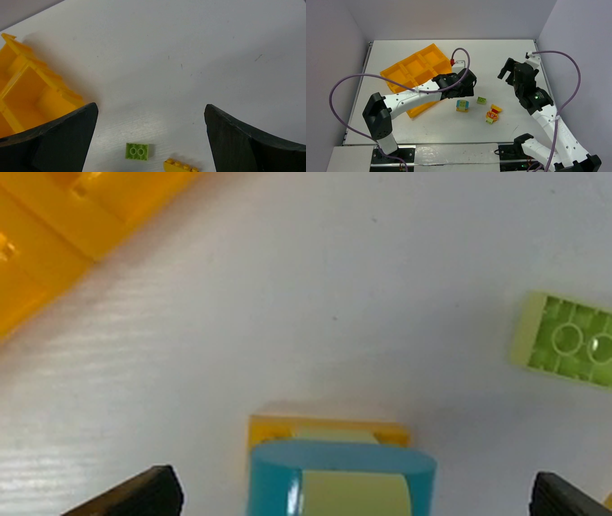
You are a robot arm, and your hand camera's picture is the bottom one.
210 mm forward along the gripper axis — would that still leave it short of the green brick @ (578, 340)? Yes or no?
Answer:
No
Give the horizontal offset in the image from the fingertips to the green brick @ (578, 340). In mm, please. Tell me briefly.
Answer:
The side-to-side move that centers the gripper on the green brick @ (578, 340) is 85 mm right.
